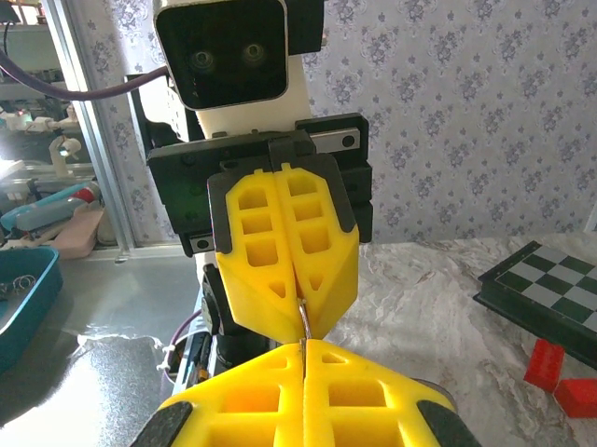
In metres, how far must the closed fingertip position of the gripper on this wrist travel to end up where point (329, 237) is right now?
0.05

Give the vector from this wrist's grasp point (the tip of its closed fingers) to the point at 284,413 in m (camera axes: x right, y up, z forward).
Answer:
(-0.004, 0.003, -0.032)

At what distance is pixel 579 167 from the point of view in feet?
2.45

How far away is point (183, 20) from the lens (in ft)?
0.39

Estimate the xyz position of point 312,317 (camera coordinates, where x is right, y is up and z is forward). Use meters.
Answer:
(0.004, -0.028, 0.111)

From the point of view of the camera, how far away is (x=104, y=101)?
628 mm

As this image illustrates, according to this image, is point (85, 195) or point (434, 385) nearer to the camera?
point (434, 385)

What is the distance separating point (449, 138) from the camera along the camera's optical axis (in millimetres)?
699

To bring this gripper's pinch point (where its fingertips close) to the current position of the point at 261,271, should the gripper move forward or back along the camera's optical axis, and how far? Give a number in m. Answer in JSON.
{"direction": "forward", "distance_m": 0.026}

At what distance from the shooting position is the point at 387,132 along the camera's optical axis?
2.246 ft

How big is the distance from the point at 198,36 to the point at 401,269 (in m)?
0.59

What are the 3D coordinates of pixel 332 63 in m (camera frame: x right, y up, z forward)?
(0.056, 0.275, 0.621)

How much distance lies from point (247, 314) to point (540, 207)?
0.86 metres

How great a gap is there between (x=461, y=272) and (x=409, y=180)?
20.7 cm

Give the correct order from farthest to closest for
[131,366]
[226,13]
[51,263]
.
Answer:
[51,263]
[131,366]
[226,13]

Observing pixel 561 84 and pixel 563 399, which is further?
pixel 561 84

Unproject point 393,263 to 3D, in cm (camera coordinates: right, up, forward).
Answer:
(17.3, -7.2, 67.4)

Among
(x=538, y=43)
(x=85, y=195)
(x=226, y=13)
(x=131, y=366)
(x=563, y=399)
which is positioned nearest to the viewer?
(x=226, y=13)

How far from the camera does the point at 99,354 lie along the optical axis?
0.50 meters

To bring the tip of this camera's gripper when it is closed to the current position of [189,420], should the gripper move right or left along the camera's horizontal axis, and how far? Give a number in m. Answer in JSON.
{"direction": "left", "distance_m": 0.019}

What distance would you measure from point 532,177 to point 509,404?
51.2 centimetres

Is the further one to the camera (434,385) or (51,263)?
(51,263)

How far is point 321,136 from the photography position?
17.4 centimetres

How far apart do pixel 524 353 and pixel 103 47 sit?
2.561 ft

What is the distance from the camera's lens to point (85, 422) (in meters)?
0.42

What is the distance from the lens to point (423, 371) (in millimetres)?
465

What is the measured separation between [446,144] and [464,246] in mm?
203
